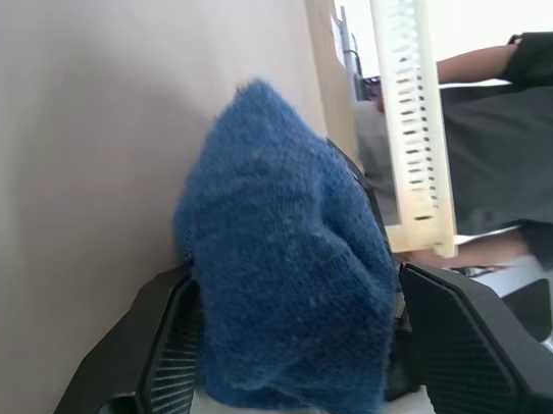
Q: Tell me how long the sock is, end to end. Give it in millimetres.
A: 78
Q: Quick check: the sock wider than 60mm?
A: no
